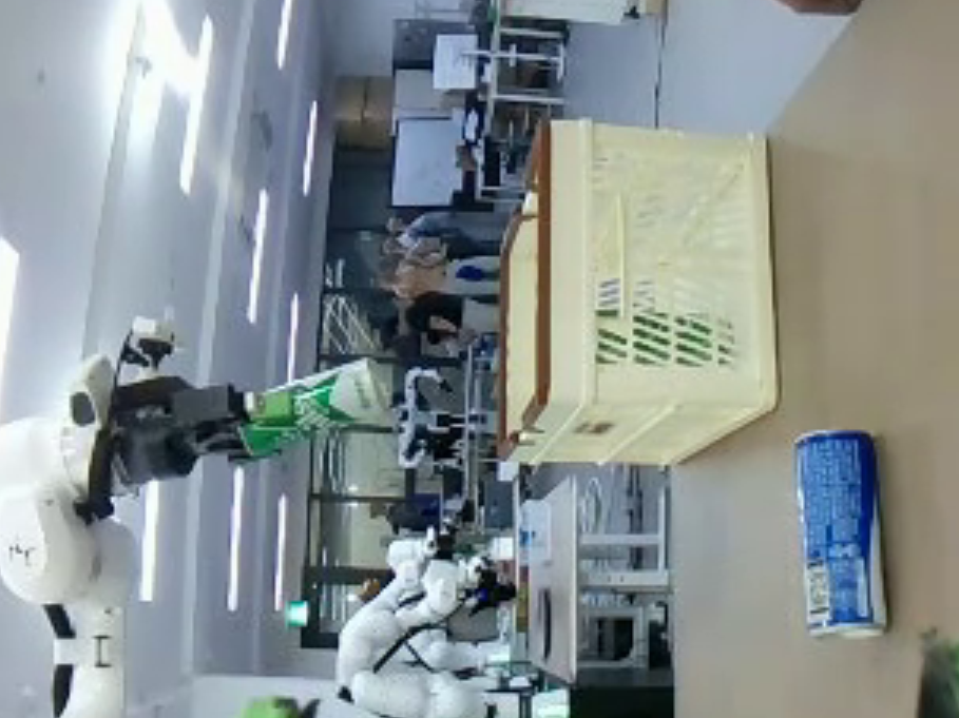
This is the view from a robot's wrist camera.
If the two vertical halves of the frame changed places, would the basket at (x=637, y=267) be found to the right of the centre line?
No.
Which direction of camera yaw, right or left, would bring the basket at (x=637, y=267) closer to the middle of the image?
Right.
